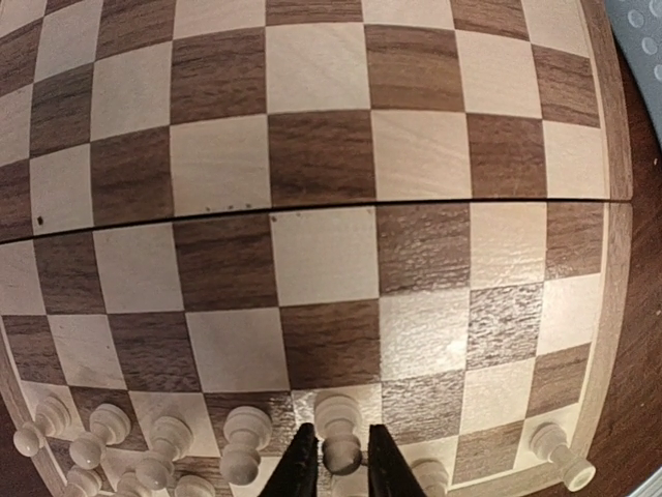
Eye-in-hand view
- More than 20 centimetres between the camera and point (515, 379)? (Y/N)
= N.
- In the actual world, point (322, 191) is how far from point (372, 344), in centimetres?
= 5.0
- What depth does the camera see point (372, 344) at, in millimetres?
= 109
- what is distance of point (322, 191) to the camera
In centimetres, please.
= 10.0
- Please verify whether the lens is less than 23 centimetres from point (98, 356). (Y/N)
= Y.
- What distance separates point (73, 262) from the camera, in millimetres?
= 96
